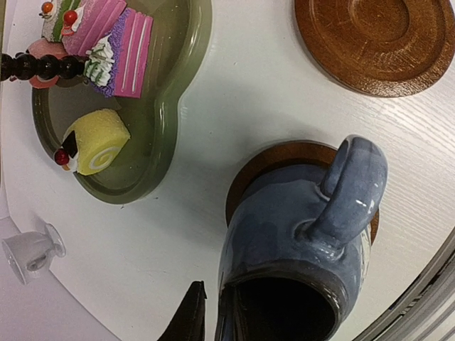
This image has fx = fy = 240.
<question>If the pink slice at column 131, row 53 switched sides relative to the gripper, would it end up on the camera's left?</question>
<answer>No</answer>
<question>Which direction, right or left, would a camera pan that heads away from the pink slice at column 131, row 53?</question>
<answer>Right</answer>
